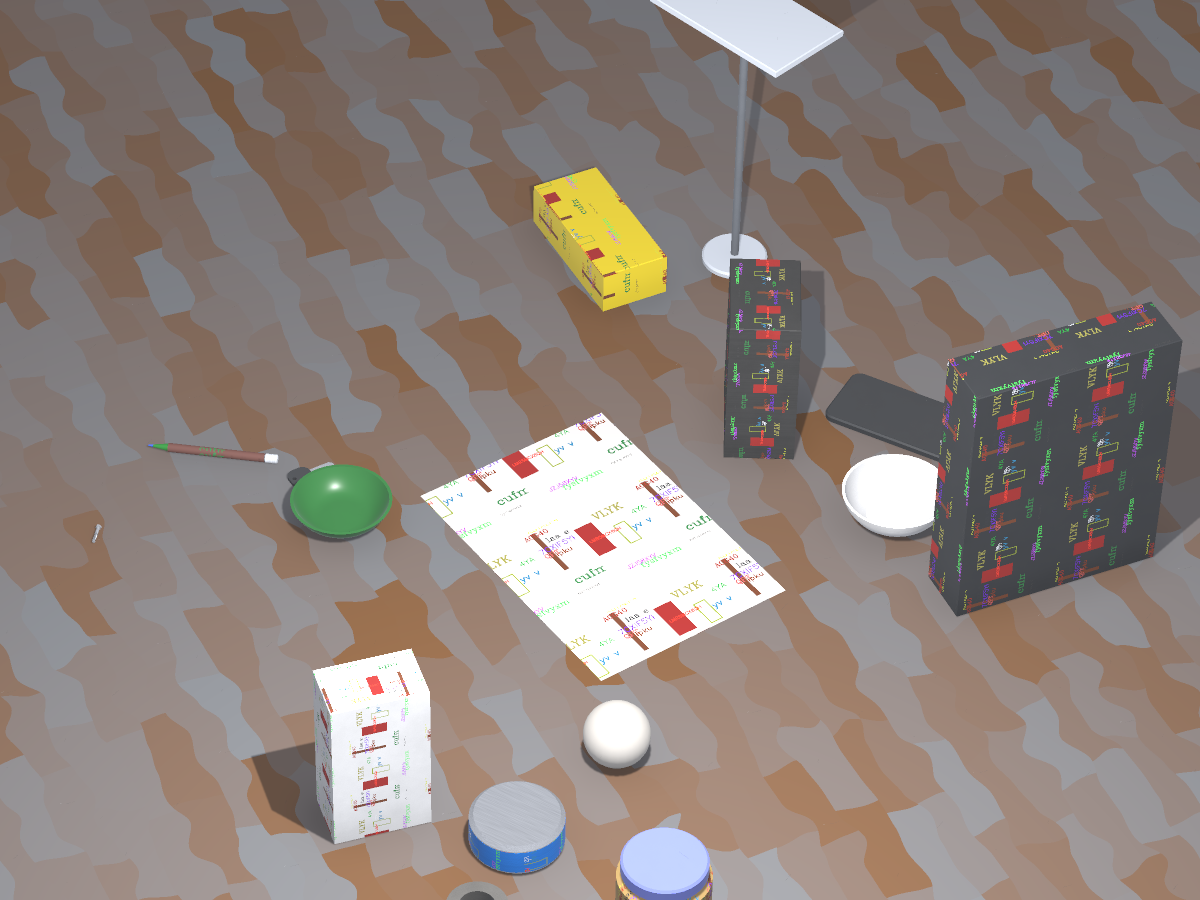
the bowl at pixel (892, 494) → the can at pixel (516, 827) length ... 0.58 m.
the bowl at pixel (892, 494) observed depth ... 4.42 m.
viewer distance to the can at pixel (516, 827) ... 4.05 m.
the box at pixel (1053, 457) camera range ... 4.22 m.
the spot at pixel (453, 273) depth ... 4.65 m.
